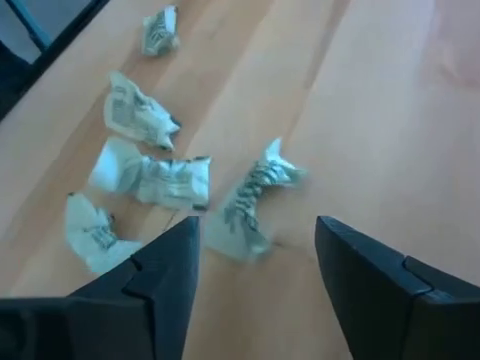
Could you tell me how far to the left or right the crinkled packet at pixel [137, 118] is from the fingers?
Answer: left: 0.058 meters
